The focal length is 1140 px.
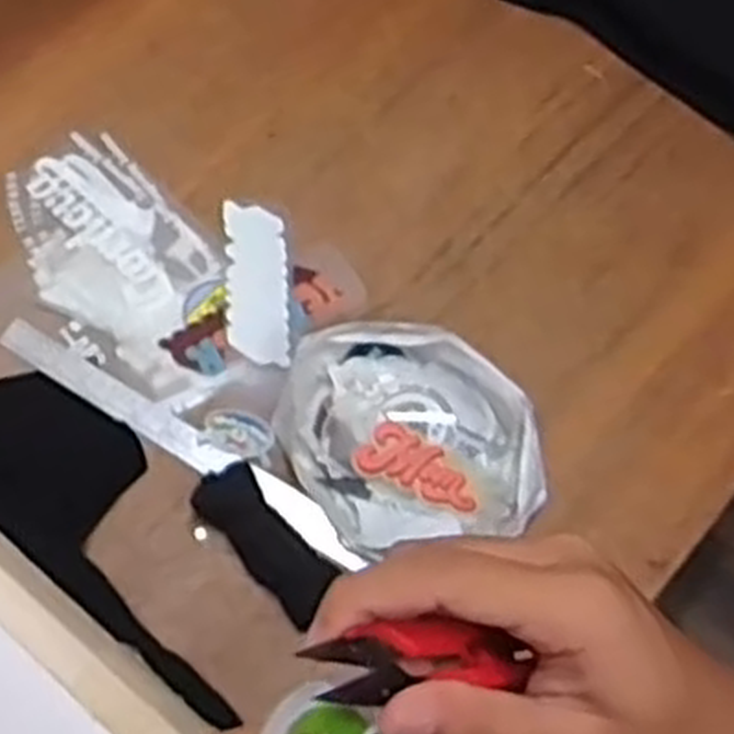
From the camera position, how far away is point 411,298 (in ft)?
2.98

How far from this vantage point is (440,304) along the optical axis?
0.91 m

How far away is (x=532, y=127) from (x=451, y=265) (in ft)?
0.49

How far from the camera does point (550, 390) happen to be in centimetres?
88.8

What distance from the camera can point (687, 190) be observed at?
952mm

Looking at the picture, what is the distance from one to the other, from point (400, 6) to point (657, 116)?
243 millimetres

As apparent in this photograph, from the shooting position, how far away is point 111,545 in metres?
0.82

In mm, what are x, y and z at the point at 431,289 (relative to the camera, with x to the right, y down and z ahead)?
(49, -62, 914)

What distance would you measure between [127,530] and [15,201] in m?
0.30

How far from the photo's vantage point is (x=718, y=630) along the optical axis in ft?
5.36

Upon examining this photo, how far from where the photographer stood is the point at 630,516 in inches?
33.97

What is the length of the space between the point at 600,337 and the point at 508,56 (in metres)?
0.27

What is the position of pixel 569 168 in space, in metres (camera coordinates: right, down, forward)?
(0.165, -0.165, 0.965)

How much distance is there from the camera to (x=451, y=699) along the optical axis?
12.08 inches

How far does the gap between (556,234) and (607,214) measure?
0.05 metres

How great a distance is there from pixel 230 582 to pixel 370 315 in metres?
0.24

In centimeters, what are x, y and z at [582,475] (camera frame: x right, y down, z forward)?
(15.8, 8.1, 87.0)

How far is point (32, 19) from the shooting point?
98.5cm
